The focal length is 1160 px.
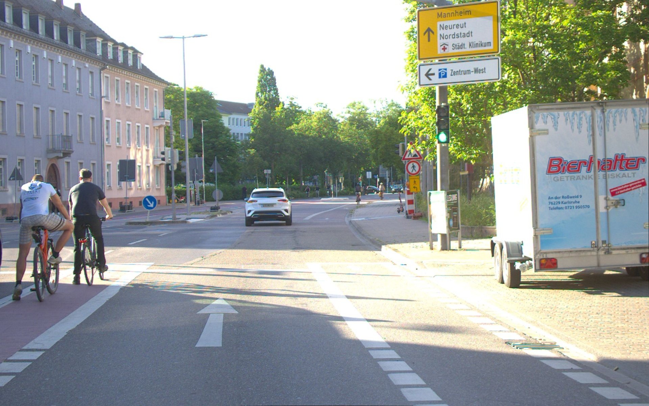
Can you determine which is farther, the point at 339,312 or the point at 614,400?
the point at 339,312

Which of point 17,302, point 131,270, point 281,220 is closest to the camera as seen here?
point 17,302

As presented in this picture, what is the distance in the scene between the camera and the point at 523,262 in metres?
16.3

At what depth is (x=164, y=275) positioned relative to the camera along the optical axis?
20754 mm

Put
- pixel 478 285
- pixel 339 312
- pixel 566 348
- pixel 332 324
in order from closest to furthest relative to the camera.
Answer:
pixel 566 348 → pixel 332 324 → pixel 339 312 → pixel 478 285

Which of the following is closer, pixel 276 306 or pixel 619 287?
pixel 276 306

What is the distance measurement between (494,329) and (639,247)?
3.56 m

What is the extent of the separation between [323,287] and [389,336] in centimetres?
599

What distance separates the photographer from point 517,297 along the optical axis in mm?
15921

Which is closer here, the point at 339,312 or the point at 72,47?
the point at 339,312

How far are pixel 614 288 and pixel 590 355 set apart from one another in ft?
19.4

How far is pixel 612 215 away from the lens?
51.0ft

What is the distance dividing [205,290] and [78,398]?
912cm

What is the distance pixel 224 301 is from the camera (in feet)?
52.1

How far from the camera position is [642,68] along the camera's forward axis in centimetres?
2923

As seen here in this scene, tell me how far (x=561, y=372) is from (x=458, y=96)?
16.6 m

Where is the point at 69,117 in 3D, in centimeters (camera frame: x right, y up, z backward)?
(-1733, 554, -7945)

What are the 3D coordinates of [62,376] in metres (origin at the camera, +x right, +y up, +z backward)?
(-2.15, -1.46, -9.57)

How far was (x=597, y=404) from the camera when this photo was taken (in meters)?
8.51

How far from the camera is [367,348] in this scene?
11387mm

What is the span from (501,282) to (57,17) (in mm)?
65407

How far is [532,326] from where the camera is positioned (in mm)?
13148

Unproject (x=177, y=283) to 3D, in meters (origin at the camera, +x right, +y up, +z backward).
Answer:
(-2.39, -1.38, -19.14)
